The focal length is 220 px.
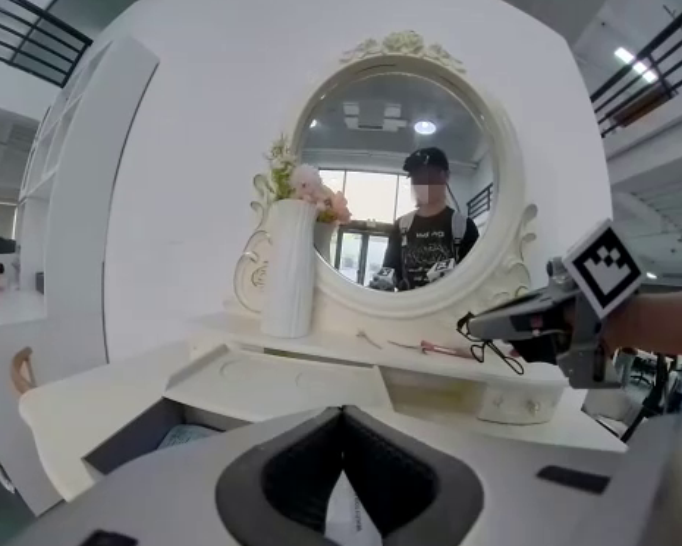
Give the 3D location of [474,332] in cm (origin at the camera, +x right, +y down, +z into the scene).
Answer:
(15.9, 6.7, 23.2)

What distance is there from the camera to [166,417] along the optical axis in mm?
164

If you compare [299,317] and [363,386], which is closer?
[363,386]

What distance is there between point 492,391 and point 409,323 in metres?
0.195

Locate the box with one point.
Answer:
(125, 435)

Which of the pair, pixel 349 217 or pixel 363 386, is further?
pixel 349 217

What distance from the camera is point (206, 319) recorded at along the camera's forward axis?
40.1 centimetres

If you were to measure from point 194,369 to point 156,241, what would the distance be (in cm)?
55.3

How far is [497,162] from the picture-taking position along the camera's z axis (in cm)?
41.1

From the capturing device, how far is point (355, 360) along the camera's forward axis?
0.321 m

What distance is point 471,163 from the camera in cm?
44.6

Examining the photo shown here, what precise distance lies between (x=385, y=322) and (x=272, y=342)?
0.223 meters

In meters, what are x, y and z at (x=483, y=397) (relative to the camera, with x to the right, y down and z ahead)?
(0.237, 0.198, 0.291)

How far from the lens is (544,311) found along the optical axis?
0.564ft

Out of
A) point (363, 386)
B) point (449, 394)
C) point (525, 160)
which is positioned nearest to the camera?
point (363, 386)

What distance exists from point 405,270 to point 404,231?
0.298 ft

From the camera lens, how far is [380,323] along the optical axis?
43.2 centimetres

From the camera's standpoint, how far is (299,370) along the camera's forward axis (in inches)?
10.85
